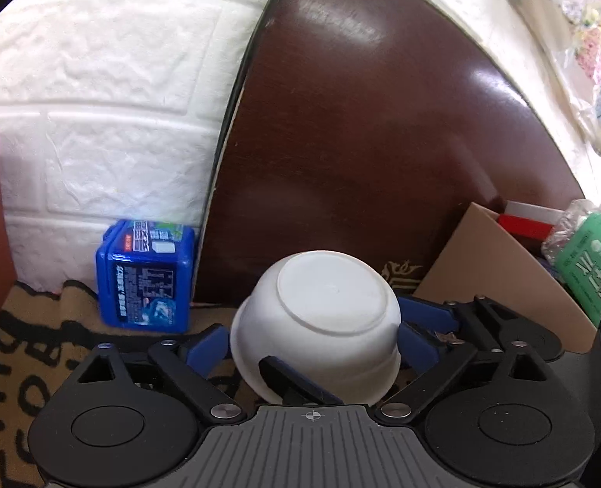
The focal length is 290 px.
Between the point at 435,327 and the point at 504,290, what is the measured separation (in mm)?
84

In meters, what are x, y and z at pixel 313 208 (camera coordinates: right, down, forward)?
(0.009, -0.024, 0.197)

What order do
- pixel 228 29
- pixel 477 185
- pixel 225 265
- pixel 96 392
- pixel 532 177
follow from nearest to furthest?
pixel 96 392
pixel 228 29
pixel 225 265
pixel 477 185
pixel 532 177

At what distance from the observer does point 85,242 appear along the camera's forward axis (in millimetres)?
163

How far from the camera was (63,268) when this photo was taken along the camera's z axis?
0.162m

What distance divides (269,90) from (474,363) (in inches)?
6.32

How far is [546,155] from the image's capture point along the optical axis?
0.810ft

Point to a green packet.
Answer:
[586, 265]

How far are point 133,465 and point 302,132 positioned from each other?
0.171 meters

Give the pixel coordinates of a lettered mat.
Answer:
(28, 343)

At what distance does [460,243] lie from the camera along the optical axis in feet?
0.784

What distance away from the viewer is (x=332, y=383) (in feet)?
0.409

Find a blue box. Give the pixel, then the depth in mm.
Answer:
(145,276), 139 mm

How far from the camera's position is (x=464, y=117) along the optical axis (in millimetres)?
188

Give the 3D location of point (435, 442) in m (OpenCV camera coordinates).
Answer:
(0.027, 0.041, 0.044)

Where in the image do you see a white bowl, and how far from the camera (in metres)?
(319,324), 0.127 metres

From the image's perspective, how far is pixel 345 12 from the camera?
12.5cm

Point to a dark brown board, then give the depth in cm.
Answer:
(376, 149), 18.5 cm

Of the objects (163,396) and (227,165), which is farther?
(227,165)

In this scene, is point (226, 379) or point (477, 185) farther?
point (477, 185)

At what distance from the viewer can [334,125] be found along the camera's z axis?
0.167 meters

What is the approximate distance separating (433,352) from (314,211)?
0.127 meters

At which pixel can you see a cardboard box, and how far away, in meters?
[493,273], 0.204 meters
